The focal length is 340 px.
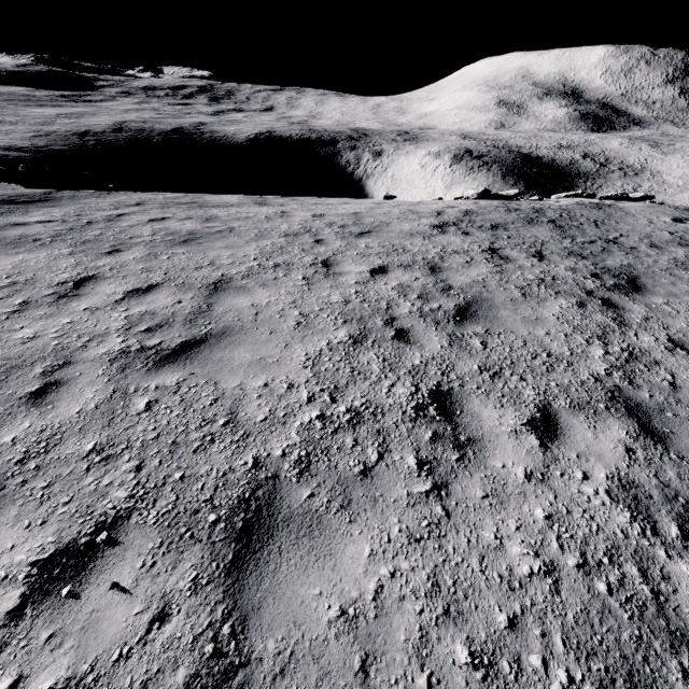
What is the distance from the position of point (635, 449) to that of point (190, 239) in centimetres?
817

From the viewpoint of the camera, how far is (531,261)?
7.70 m

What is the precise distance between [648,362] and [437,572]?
434cm

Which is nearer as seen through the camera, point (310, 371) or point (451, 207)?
point (310, 371)

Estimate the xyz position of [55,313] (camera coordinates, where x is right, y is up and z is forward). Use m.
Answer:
(-3.97, 0.42, 4.73)

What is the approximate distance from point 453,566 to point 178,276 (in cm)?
577

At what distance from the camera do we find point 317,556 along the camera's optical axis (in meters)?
2.39

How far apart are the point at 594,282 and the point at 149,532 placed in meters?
8.16

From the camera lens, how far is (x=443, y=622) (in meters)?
2.12

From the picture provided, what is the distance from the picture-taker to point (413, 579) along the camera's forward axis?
2307mm

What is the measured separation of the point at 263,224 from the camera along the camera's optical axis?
877 cm

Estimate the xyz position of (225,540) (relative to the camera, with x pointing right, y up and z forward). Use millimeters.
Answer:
(-841, -1389, 2436)

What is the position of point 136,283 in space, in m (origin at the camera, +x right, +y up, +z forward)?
(-3.40, 0.99, 5.62)

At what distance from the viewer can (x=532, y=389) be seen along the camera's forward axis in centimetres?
402

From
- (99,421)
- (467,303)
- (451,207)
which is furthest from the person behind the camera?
(451,207)

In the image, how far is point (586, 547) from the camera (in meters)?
2.55

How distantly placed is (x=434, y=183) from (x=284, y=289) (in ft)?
254

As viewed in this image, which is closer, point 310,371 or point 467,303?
point 310,371

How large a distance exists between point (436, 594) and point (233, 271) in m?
5.62

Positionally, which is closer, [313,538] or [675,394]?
[313,538]

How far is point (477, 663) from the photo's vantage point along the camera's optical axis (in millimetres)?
1965

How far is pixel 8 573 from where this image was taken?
2195mm

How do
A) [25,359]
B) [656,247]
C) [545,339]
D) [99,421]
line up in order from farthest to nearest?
[656,247], [545,339], [25,359], [99,421]
